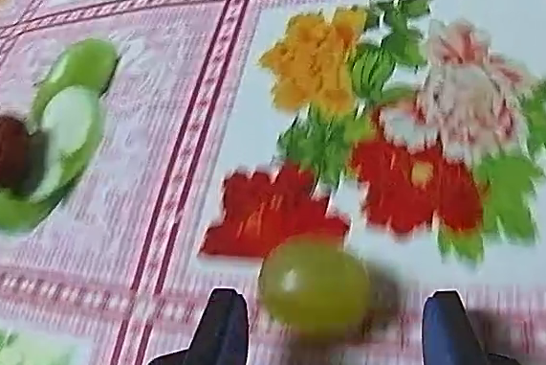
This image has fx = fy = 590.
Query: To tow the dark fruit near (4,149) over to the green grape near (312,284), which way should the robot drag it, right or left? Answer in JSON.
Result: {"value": "right"}
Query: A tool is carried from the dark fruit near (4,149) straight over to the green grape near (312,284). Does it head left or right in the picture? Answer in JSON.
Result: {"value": "right"}
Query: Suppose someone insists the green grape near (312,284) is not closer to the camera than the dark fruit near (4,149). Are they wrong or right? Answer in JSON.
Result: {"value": "wrong"}
